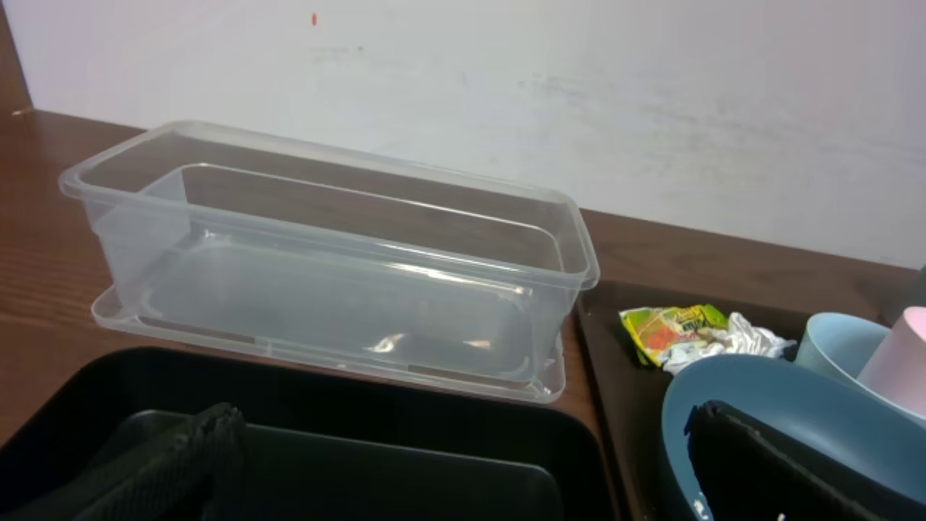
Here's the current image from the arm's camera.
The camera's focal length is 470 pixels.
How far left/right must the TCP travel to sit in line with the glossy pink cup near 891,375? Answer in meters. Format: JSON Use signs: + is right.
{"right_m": 0.298}
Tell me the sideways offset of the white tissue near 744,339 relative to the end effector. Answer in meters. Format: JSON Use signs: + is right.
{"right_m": 0.226}
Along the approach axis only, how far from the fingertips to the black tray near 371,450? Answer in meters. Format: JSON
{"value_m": 0.120}
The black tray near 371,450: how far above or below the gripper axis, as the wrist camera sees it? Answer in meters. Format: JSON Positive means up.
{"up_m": -0.141}
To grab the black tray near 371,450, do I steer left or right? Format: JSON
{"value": "left"}
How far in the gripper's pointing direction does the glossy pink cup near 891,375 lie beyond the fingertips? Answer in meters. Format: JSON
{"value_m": 0.188}
